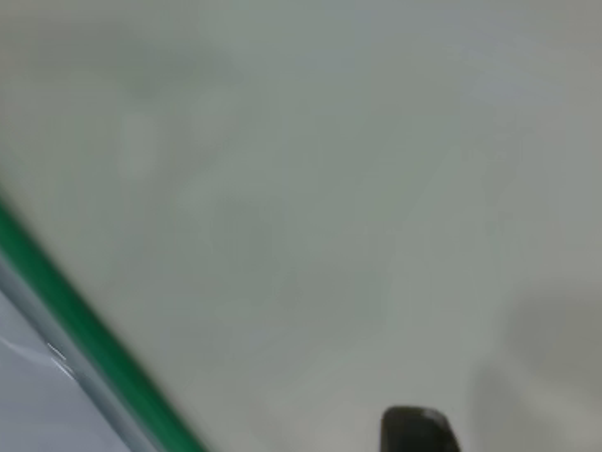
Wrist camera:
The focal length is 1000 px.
Looking at this photo, what's the depth of pixel (122, 258) (mm)?
Roughly 339 mm.

Work out how far pixel (456, 157) is from pixel (122, 258). Report lengths in mm.
Roughly 116 mm.

how far away is pixel (48, 159) from the camera in this shot
Report lengths in mm.
Roughly 346 mm.

What is the distance between the camera and pixel (185, 88) (mm)?
Roughly 341 mm.

Camera-to-pixel (174, 299) range (mm)?
Roughly 336 mm.

